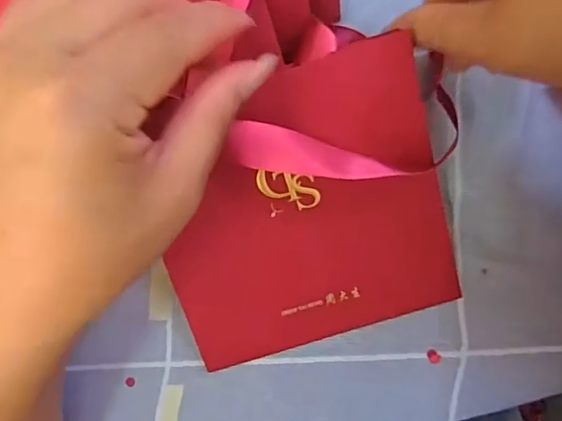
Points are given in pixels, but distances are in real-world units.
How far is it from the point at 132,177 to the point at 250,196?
97 mm

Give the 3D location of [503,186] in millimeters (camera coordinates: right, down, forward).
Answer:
(115, -12, 271)

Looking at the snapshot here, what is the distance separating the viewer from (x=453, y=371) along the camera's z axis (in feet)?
0.881

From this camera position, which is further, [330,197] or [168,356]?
[168,356]

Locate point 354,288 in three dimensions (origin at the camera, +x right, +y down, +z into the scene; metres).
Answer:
(0.038, 0.041, 0.263)

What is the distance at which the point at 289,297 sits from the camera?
0.261m

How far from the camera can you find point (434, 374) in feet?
0.882

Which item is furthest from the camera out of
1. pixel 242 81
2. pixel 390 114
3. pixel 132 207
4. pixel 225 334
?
pixel 225 334

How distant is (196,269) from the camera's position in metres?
0.252

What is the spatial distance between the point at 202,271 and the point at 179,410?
82 mm

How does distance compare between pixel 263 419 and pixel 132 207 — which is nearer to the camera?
pixel 132 207

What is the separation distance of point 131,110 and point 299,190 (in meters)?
0.116

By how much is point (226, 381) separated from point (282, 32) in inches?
7.21

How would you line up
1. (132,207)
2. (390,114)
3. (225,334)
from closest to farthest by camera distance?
(132,207) → (390,114) → (225,334)

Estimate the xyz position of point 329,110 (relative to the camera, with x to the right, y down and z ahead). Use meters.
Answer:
(0.021, -0.045, 0.227)

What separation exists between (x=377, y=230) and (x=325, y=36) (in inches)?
3.77

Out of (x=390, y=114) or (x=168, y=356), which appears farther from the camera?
(x=168, y=356)

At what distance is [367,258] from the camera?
25.8 cm

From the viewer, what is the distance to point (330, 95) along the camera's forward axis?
22.6 cm

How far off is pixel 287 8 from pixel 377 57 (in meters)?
0.052

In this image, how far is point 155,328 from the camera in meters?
0.274

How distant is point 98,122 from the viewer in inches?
5.32

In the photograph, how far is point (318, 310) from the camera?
0.265 m
